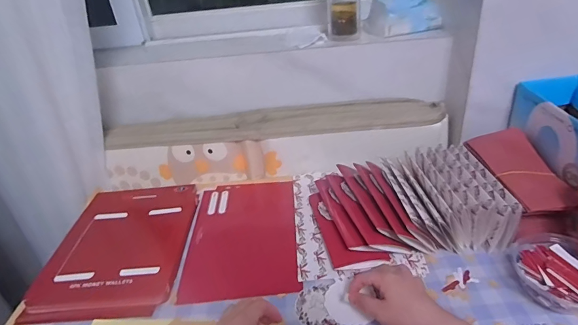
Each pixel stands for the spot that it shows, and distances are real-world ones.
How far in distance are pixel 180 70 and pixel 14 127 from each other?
30.0 centimetres

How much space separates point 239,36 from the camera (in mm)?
860

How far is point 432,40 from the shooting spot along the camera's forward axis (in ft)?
2.307

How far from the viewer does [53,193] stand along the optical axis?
2.345ft

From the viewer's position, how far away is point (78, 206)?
72.8cm

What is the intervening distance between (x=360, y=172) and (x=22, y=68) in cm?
56.4

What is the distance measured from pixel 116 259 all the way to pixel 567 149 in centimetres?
69.8

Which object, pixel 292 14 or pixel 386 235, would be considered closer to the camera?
pixel 386 235

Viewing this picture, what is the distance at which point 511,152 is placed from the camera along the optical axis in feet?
1.945

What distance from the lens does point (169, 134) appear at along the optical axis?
704 mm

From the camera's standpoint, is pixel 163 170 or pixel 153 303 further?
pixel 163 170

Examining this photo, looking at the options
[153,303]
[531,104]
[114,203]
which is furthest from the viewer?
[114,203]

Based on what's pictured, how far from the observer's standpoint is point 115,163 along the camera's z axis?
0.731 metres

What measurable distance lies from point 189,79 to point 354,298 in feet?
1.779

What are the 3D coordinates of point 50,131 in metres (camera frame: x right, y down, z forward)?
(-0.410, -0.055, 0.642)

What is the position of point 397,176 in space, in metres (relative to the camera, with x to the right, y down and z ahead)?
(0.176, 0.023, 0.593)

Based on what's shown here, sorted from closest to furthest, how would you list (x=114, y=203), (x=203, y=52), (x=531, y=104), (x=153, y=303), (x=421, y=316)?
(x=421, y=316) < (x=153, y=303) < (x=531, y=104) < (x=114, y=203) < (x=203, y=52)

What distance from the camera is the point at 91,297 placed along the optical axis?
521 millimetres

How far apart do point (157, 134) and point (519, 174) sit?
0.620 metres

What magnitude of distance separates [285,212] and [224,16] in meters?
0.517

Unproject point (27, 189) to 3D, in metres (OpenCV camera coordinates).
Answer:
(-0.500, 0.051, 0.719)

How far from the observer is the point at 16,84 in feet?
1.958
